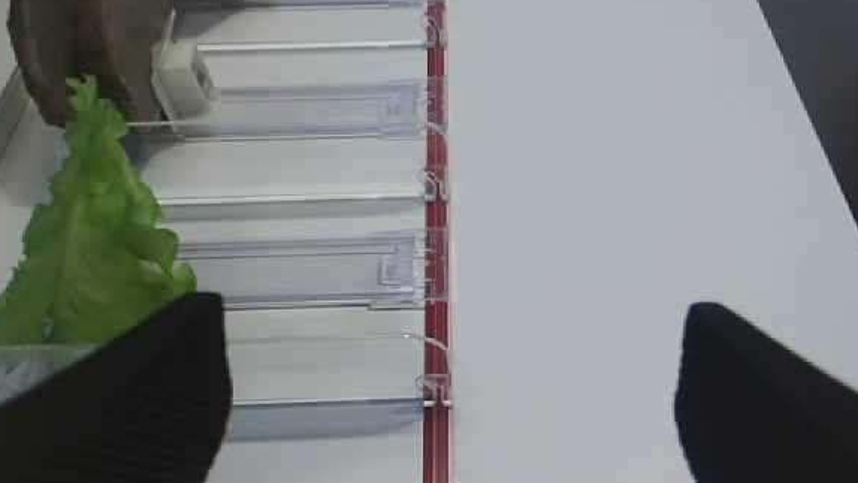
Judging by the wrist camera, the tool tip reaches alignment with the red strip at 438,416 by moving down.
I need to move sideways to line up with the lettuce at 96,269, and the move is 137 mm left.
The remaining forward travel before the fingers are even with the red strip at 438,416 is 133 mm.
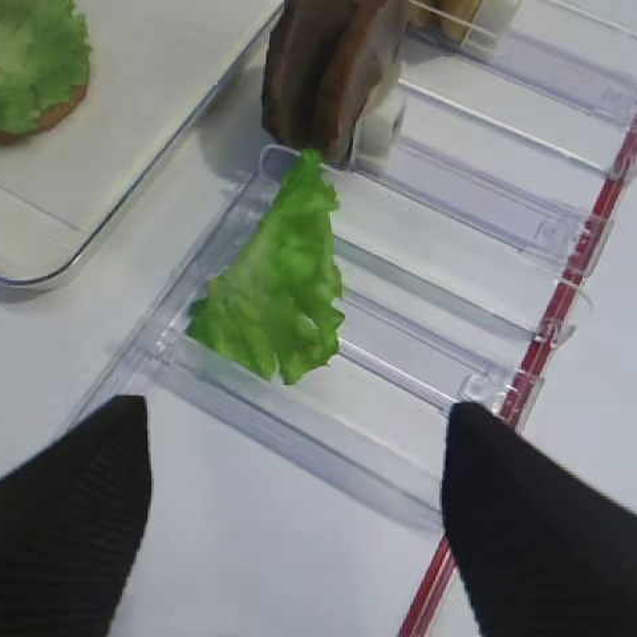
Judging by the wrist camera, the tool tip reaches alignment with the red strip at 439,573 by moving down.
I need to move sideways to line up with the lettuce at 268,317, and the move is 15 mm left.
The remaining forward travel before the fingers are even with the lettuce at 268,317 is 156 mm.
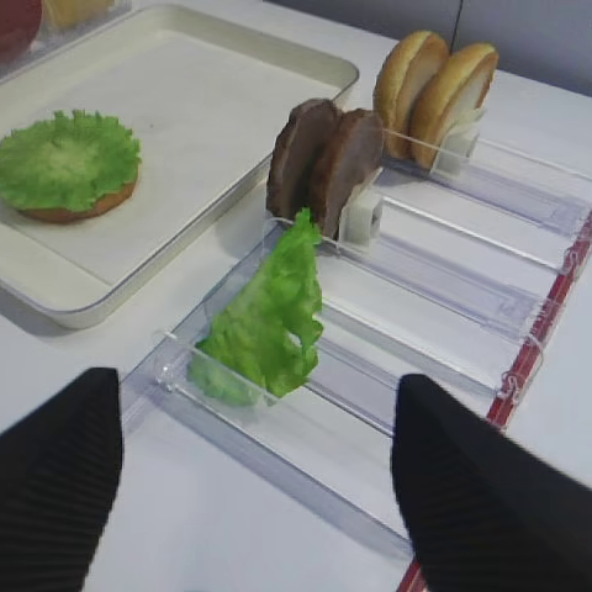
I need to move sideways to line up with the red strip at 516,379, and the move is 147 mm right.
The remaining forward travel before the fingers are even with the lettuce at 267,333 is 168 mm.
